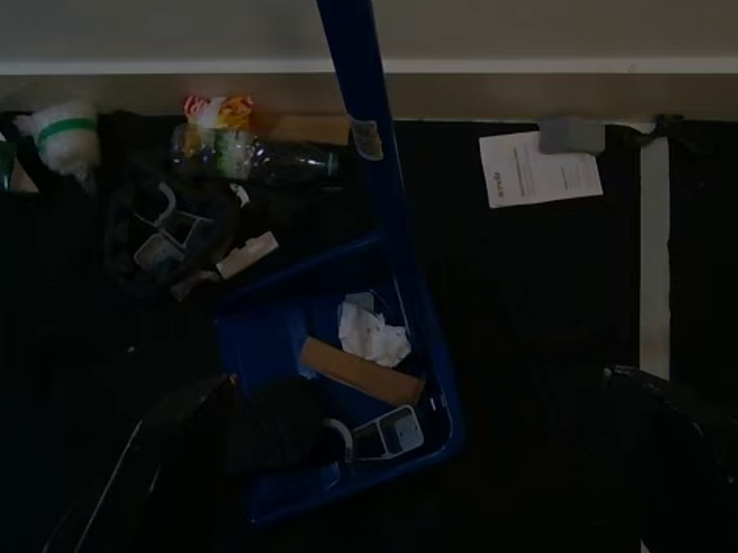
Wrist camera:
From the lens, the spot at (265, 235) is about seventy-six centimetres away.
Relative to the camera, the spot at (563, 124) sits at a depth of seventy-four centimetres.
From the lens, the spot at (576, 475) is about sixty-three centimetres away.
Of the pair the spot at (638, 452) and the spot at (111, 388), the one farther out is the spot at (111, 388).
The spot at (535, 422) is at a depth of sixty-five centimetres.
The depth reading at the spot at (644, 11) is sixty-one centimetres.
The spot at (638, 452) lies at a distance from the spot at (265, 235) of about sixty-nine centimetres.
